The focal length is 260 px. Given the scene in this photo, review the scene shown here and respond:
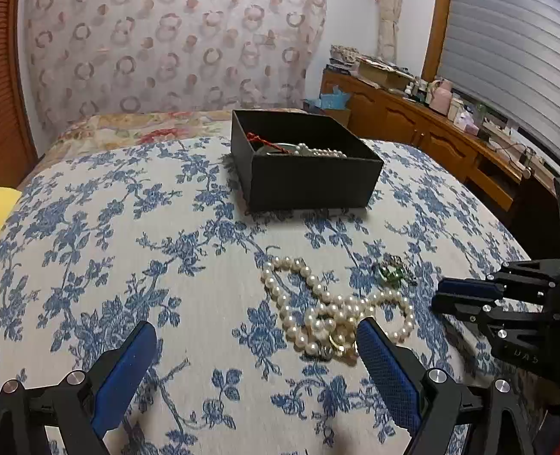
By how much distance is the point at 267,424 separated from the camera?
10.8 centimetres

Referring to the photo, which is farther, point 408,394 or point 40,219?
point 40,219

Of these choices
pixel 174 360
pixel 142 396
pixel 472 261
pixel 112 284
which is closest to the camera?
pixel 142 396

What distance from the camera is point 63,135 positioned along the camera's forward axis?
88.6 cm

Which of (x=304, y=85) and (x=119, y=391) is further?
(x=304, y=85)

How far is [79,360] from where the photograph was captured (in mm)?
109

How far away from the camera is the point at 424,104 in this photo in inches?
60.22

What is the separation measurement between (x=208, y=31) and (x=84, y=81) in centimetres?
98.7

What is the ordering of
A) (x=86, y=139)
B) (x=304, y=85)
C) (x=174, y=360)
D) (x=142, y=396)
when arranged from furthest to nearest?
(x=304, y=85), (x=86, y=139), (x=174, y=360), (x=142, y=396)

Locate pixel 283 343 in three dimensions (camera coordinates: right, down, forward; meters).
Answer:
(0.003, 0.069, 0.148)

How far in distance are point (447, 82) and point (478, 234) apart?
161.0cm

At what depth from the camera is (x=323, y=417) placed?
115mm

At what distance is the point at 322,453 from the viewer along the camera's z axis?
99 mm

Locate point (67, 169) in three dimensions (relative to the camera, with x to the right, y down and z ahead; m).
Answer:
(-0.280, -0.086, 0.262)

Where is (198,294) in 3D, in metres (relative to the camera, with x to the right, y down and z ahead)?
(-0.054, 0.044, 0.164)

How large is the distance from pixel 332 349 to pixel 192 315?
0.292 feet

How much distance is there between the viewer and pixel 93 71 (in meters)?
1.304

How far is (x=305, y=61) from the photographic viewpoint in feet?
6.258

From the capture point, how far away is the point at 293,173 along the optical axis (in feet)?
0.720

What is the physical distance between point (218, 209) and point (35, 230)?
19.2 centimetres

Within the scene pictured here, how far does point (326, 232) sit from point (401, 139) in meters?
1.572

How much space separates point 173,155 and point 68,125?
6.584ft

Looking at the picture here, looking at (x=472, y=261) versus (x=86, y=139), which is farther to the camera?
(x=86, y=139)
